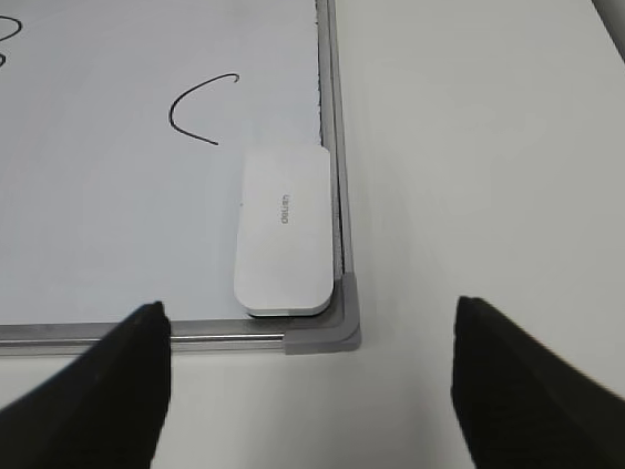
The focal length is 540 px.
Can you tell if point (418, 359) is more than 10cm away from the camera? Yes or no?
yes
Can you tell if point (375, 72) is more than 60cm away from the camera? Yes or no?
no
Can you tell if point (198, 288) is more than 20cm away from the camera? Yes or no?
yes
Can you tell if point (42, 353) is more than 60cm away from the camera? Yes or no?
no
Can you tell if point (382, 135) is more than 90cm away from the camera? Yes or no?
no
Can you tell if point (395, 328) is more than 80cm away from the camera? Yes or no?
no
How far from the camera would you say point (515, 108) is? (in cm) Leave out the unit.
45.0
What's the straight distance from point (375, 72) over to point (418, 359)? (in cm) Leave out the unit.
26.2
